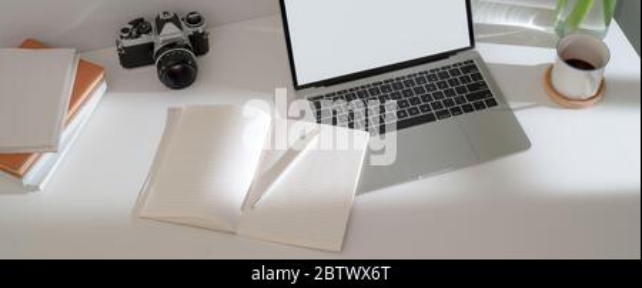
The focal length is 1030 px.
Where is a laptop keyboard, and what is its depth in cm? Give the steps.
Pixel: (407, 100)
Endpoints: (316, 113), (487, 87)
Size in pixels = √((487 - 316)² + (113 - 87)²) = 173 px
Physical size ≈ 26.4 cm
Distance from the camera = focal length × physical size / size in pixels = 1030 × 26.4 / 173 = 157.2 cm
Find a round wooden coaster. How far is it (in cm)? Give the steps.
Pixel: (571, 100)
Endpoints: (544, 87), (599, 101)
Size in pixels = √((599 - 544)² + (101 - 87)²) = 57 px
Physical size ≈ 8.7 cm
Distance from the camera = focal length × physical size / size in pixels = 1030 × 8.7 / 57 = 157.2 cm
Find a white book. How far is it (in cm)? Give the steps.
Pixel: (237, 171)
Endpoints: (154, 166), (354, 188)
Size in pixels = √((354 - 154)² + (188 - 166)²) = 201 px
Physical size ≈ 28.7 cm
Distance from the camera = focal length × physical size / size in pixels = 1030 × 28.7 / 201 = 147.1 cm
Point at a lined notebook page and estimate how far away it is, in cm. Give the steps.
Pixel: (206, 166)
Endpoints: (166, 220), (254, 111)
Size in pixels = √((254 - 166)² + (220 - 111)²) = 140 px
Physical size ≈ 20.2 cm
Distance from the camera = focal length × physical size / size in pixels = 1030 × 20.2 / 140 = 148.6 cm
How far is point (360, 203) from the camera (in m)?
1.47
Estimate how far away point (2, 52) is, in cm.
160.1
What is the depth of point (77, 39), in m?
1.66
